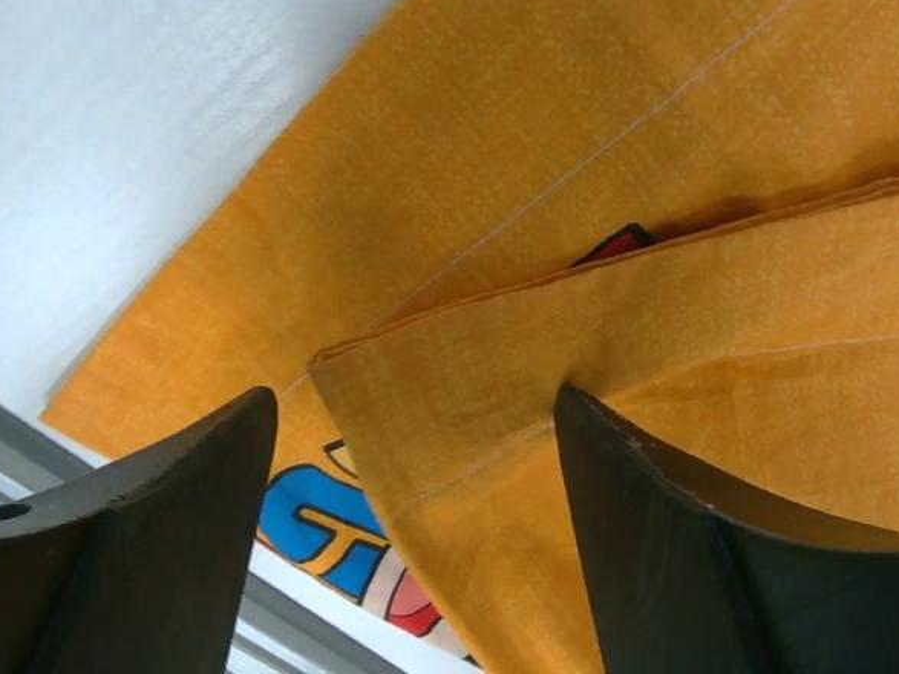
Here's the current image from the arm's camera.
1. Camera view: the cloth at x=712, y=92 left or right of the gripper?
Right
